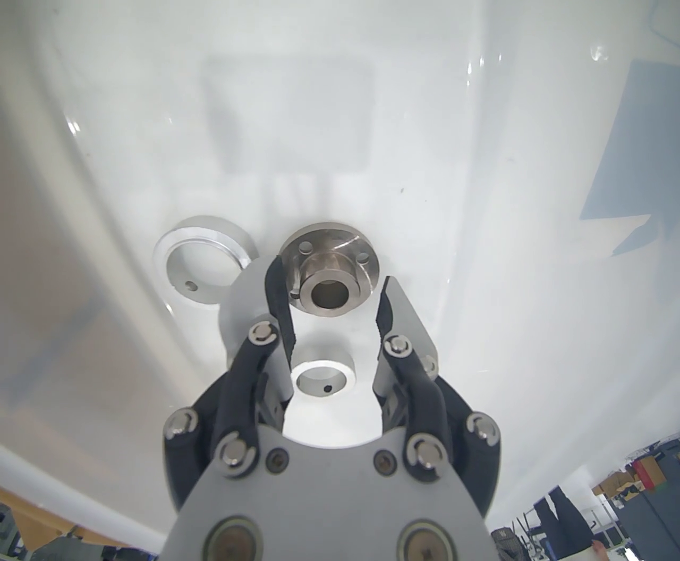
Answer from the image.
[INFO] the spot at pixel 83,490 camera depth: 9.0 cm
[INFO] the spot at pixel 161,36 camera depth: 8.3 cm
[INFO] the spot at pixel 332,362 camera depth: 17.2 cm
